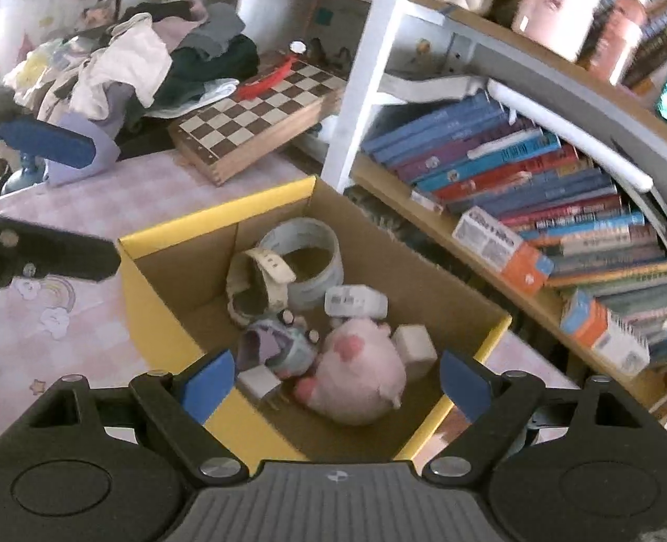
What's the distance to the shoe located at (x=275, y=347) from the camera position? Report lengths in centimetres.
The depth is 30.1 centimetres.
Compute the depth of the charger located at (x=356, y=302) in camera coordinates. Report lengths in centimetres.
34.5 centimetres.
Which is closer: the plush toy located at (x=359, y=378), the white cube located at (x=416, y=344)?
The plush toy.
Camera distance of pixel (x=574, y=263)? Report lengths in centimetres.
47.7 centimetres from the camera.
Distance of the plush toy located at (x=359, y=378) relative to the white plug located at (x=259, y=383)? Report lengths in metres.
roughly 0.081 metres
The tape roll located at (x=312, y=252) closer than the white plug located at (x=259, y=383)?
No.
